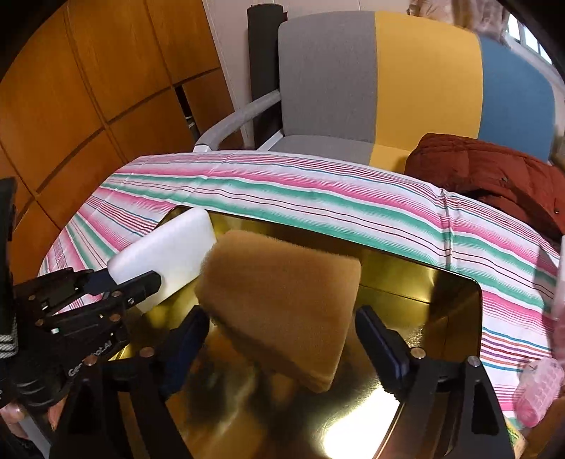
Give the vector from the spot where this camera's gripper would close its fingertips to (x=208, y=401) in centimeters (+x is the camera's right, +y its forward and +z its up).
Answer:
(-6.0, 0.6, -8.8)

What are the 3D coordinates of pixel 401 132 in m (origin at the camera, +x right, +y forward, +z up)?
(0.410, 0.585, 0.394)

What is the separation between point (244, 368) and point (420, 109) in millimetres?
805

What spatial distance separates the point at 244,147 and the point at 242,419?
1.365 metres

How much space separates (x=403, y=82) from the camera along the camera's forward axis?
1.517ft

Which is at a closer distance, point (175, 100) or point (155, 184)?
point (155, 184)

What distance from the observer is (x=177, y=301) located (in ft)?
0.650

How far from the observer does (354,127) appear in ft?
2.187

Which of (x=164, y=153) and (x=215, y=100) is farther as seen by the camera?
(x=215, y=100)

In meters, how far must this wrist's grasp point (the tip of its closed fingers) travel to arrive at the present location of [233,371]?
0.076

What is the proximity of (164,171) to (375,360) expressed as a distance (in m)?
0.486

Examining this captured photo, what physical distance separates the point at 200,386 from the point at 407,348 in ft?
0.517

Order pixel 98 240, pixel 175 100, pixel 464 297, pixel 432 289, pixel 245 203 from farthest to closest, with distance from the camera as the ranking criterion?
pixel 175 100, pixel 98 240, pixel 245 203, pixel 432 289, pixel 464 297

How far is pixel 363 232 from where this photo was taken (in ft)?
0.675

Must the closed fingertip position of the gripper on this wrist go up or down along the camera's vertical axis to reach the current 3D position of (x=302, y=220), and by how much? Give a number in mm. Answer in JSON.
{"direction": "up", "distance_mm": 65}

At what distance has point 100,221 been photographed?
357 millimetres

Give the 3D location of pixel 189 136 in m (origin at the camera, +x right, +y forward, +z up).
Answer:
(-0.477, 0.945, 0.573)

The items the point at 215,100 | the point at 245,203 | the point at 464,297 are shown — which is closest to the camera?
the point at 464,297

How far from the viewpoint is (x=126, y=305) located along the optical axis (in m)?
0.116

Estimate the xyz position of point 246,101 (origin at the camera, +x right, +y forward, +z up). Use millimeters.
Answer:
(-213, 1099, 894)

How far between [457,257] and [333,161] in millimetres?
211

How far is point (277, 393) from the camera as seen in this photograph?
134 millimetres

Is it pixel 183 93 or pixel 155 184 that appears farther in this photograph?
pixel 183 93

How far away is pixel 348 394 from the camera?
4.90 inches

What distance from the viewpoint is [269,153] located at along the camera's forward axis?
13.33 inches

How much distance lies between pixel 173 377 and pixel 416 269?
0.148m

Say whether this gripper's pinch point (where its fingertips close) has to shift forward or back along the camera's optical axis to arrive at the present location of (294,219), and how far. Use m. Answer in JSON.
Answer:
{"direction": "forward", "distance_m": 0.104}
